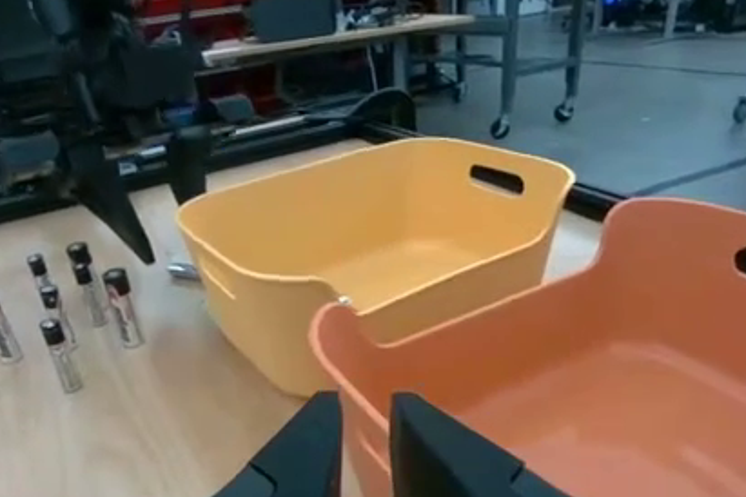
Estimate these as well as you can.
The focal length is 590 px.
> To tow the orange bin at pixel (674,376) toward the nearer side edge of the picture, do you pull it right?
Yes
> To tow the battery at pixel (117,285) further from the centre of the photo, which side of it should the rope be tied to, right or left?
Left
